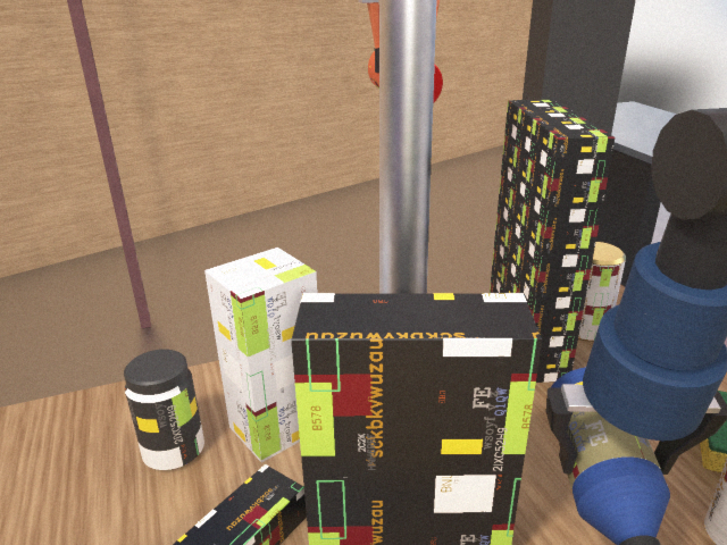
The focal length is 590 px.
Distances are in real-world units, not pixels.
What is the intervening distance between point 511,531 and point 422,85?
1.238 feet

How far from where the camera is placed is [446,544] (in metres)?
0.492

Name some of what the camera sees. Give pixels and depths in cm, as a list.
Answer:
- box [259,345]: 55.2 cm

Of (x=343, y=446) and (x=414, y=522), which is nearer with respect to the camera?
(x=343, y=446)

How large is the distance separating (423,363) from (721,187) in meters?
0.213

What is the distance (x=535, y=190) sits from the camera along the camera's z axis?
2.088 feet

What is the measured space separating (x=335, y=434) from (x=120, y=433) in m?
0.327

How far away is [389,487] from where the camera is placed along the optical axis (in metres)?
0.463

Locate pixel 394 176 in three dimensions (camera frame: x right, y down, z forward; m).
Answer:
(0.028, -0.084, 0.521)

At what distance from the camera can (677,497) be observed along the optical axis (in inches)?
21.68

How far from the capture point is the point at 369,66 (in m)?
0.935

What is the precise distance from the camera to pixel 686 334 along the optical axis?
1.101 feet

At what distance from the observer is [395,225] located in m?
0.538

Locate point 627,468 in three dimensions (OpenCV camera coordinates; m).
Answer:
(0.194, 0.144, 0.424)

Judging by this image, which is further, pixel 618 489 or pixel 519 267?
pixel 519 267

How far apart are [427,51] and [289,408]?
363 mm

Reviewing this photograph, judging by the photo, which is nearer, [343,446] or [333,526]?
[343,446]

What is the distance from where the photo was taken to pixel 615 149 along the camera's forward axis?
217.6cm
